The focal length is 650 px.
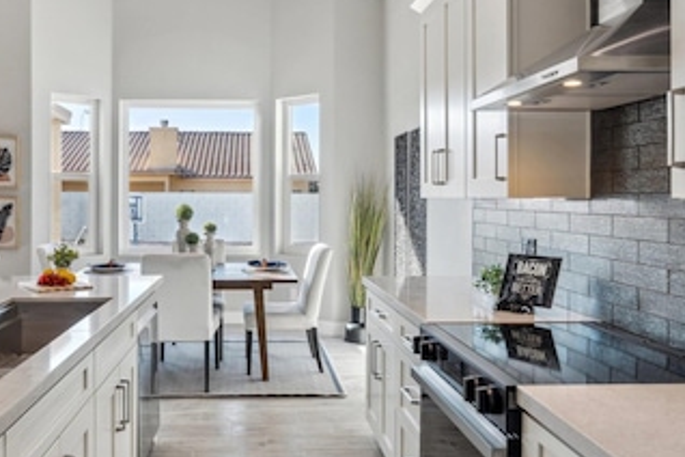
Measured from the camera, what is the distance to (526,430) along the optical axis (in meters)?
1.50

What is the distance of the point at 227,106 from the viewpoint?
664cm

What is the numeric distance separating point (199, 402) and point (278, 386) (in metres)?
0.60

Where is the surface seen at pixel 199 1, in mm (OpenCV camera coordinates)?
(-1463, -2311, 6446)

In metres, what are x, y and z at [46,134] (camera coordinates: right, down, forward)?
(-2.70, -0.85, 5.68)

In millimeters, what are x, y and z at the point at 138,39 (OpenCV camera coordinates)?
(-2080, -1923, 6420)

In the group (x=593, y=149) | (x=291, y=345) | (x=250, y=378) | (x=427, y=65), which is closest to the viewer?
(x=593, y=149)

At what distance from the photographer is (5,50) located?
527cm

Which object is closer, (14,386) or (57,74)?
(14,386)

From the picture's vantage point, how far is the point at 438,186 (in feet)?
10.2

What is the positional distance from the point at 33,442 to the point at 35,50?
5.01m

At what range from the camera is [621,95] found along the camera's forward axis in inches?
80.8

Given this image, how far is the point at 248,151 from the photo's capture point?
673cm

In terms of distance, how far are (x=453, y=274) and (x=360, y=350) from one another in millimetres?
1918

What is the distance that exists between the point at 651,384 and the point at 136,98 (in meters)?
5.87

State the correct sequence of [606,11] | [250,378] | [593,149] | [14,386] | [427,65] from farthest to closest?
[250,378] → [427,65] → [593,149] → [606,11] → [14,386]

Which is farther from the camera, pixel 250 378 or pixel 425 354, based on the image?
pixel 250 378

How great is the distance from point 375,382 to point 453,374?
4.92ft

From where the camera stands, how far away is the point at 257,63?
259 inches

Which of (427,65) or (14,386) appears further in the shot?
(427,65)

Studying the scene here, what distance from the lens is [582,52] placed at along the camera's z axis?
5.23ft

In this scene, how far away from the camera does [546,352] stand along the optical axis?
6.25ft

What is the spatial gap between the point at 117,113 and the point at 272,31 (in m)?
1.79
